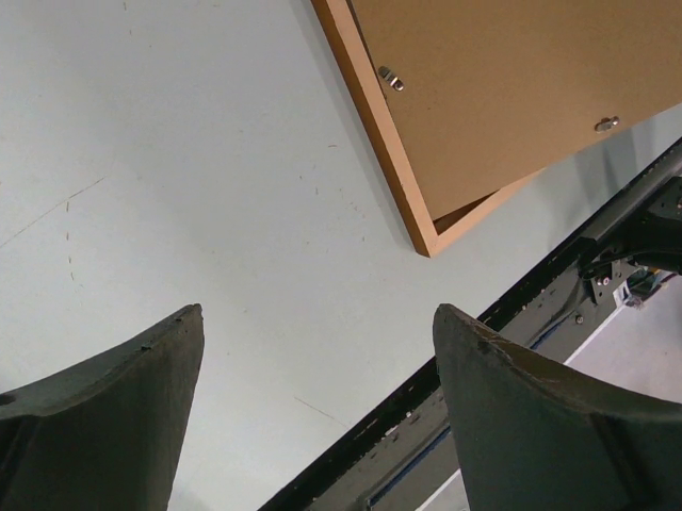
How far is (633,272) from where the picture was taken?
1.995 ft

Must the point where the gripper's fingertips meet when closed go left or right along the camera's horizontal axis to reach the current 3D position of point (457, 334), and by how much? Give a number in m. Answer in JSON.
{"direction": "right", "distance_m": 0.039}

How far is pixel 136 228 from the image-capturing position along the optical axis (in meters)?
0.307

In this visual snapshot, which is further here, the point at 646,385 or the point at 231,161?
the point at 646,385

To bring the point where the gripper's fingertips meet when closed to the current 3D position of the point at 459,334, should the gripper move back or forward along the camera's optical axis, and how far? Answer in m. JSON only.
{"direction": "back", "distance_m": 0.028}

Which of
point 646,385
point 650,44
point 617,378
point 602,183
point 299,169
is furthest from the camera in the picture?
point 646,385

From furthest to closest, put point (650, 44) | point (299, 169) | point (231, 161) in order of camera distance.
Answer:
point (650, 44)
point (299, 169)
point (231, 161)

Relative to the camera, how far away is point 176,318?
125mm

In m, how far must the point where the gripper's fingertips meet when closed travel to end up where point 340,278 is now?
0.249

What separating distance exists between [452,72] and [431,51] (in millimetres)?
25

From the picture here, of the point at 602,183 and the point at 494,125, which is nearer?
the point at 494,125

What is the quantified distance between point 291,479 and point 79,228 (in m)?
0.291

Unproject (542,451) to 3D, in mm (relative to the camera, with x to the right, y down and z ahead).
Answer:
(33, 32, 77)

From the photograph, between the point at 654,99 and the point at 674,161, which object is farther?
the point at 674,161

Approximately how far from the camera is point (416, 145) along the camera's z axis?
0.389 meters

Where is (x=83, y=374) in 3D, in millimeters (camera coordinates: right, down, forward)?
(-50, 23, 86)

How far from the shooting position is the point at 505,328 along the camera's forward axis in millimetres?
520

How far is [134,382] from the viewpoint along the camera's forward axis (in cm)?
9.2

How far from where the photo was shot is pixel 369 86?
1.153 feet

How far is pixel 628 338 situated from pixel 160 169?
651mm

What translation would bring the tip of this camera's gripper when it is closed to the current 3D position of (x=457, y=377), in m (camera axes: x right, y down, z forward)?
(0.039, 0.013, -0.027)

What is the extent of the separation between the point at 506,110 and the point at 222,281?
0.276 metres

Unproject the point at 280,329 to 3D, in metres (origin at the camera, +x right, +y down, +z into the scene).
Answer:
(-0.051, 0.062, 0.380)

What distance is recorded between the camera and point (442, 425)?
1.660ft

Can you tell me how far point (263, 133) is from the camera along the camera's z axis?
33.5cm

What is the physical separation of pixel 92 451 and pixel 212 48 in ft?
0.952

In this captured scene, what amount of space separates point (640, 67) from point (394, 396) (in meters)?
0.370
